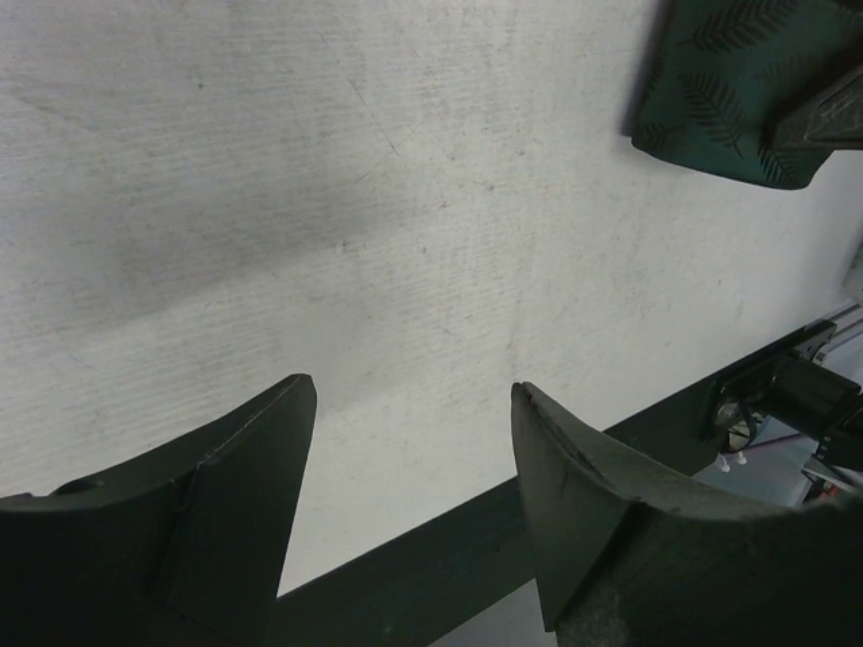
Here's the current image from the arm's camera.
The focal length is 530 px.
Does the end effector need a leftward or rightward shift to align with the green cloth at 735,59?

Right.

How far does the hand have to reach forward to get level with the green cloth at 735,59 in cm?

14.9 cm.

